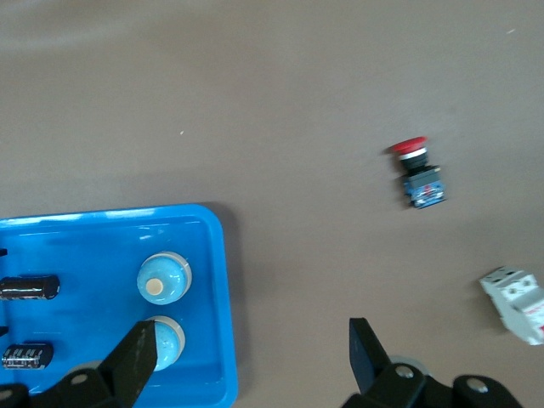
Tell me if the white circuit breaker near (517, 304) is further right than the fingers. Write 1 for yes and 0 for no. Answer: 1
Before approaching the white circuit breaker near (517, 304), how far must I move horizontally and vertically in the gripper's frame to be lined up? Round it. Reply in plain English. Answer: It's 28 cm to the right and 7 cm down.
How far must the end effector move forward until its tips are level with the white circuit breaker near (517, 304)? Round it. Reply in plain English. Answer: 18 cm or so.
